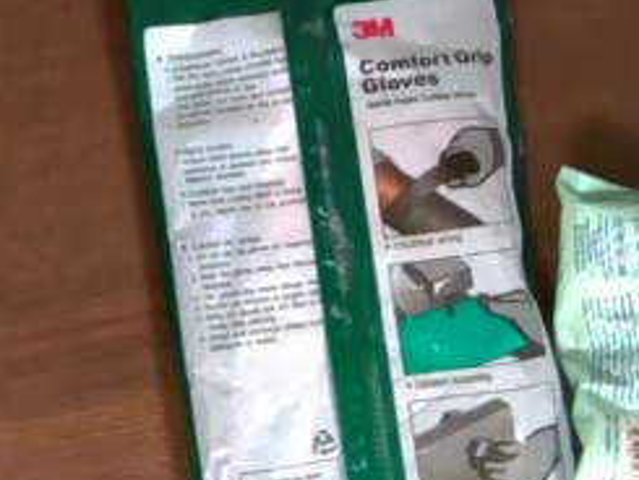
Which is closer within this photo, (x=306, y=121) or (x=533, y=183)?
(x=306, y=121)

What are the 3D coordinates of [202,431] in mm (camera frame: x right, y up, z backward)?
(-41, -66, -296)

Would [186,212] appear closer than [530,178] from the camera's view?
Yes

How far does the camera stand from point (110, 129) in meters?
0.309

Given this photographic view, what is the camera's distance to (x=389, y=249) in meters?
0.302

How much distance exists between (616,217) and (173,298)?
15.5 centimetres

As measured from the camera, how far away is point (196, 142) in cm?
30.1

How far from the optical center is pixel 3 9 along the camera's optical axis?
30.5cm

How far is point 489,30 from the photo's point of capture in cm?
31.6

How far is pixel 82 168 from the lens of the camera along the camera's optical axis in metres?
0.307

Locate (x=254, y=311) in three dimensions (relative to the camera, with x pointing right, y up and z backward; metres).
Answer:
(-0.024, -0.025, -0.299)

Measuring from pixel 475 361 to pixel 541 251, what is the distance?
0.174 feet

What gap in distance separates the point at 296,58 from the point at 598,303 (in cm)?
13.6

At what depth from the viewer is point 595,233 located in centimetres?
30.2

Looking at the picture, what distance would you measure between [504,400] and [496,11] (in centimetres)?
14.1

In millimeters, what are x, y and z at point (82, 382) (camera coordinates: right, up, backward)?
(-86, -51, -304)

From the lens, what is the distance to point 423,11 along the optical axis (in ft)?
1.020

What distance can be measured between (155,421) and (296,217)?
8.9 centimetres

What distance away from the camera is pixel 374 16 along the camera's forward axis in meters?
0.308

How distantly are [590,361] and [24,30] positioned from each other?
0.776 feet
